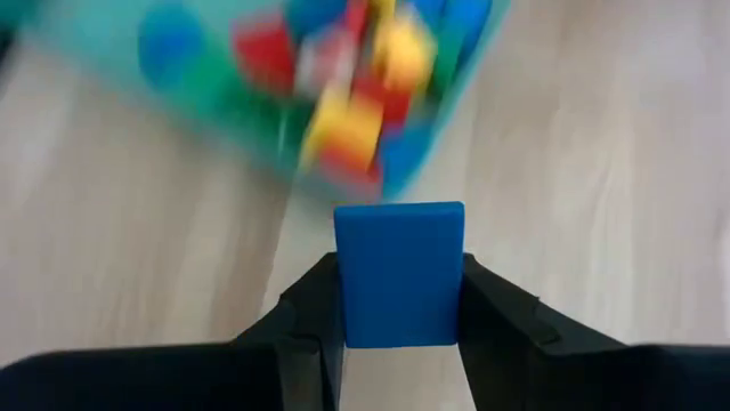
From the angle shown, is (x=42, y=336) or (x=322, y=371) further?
(x=42, y=336)

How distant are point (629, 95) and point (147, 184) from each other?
0.28 m

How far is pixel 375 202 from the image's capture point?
0.20m

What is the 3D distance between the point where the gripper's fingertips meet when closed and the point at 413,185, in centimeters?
10.0

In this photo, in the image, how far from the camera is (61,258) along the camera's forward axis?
18.6 centimetres

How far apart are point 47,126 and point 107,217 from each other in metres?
0.07

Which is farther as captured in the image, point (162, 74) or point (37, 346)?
point (162, 74)

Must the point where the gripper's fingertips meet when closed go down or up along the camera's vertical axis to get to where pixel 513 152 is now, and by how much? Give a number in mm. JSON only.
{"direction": "up", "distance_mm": 49}

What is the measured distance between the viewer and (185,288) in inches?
7.28

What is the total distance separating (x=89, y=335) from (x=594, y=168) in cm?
27.8

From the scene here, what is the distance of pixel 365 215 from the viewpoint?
0.08 m

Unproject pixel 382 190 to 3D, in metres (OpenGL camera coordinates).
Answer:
(0.010, 0.009, -0.195)

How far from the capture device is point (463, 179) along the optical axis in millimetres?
204

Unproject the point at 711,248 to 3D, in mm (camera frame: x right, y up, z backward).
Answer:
(188, -22, -198)

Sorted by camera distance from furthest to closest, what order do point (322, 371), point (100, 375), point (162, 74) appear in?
point (162, 74) > point (322, 371) > point (100, 375)

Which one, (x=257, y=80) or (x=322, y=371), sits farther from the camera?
(x=257, y=80)

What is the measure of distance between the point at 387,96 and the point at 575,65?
121 millimetres

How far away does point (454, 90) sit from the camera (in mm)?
214

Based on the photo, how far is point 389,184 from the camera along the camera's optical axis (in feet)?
0.65

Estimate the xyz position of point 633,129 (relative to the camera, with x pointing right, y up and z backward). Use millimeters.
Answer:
(156, 45, -212)

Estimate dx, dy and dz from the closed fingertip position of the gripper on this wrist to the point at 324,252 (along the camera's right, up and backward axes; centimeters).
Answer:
(-3.1, -0.5, -8.2)

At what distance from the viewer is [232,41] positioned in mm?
214

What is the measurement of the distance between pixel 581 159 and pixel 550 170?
2.0cm

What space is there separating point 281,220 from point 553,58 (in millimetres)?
187

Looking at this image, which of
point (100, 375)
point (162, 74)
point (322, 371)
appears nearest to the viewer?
point (100, 375)

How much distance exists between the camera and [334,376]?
8.1cm

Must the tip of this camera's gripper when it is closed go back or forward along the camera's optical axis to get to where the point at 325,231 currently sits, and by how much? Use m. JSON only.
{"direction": "forward", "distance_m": 0.085}
